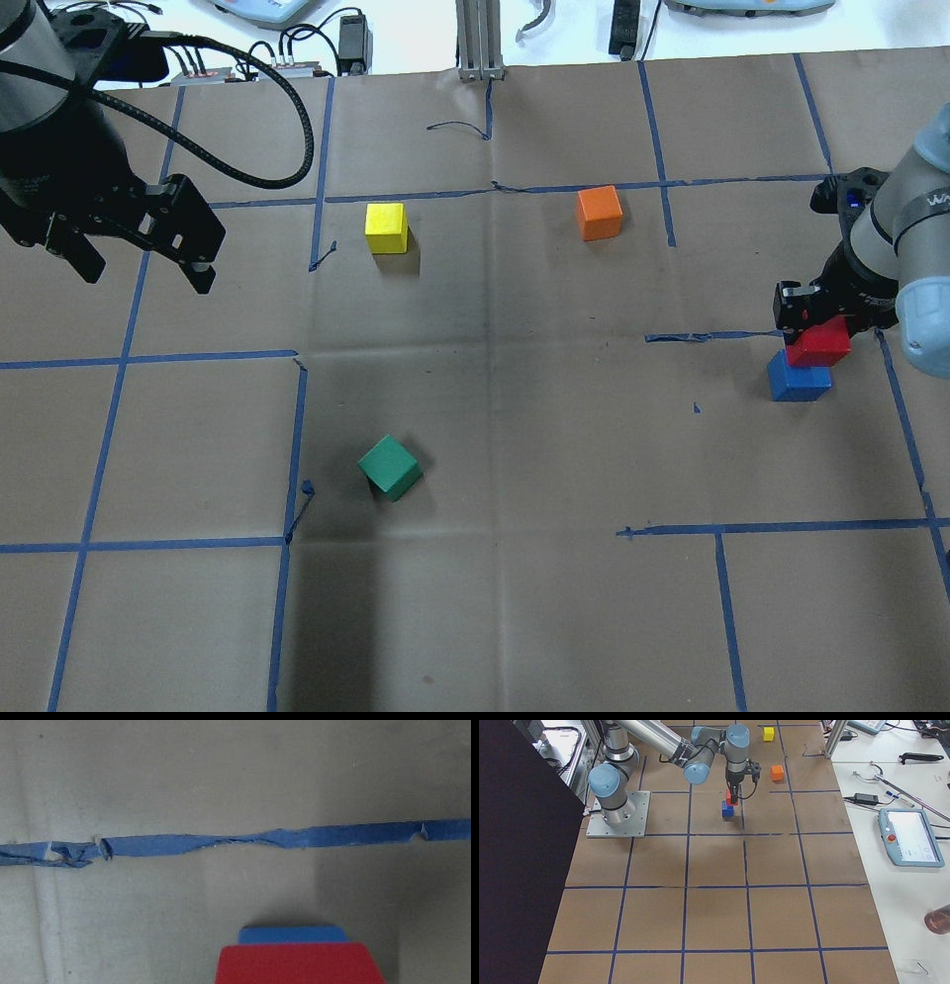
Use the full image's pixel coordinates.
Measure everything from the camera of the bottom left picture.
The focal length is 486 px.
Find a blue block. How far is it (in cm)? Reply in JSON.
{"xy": [294, 934], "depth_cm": 22.2}
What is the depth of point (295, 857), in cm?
22.9
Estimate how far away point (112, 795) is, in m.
0.224
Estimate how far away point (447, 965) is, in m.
0.237
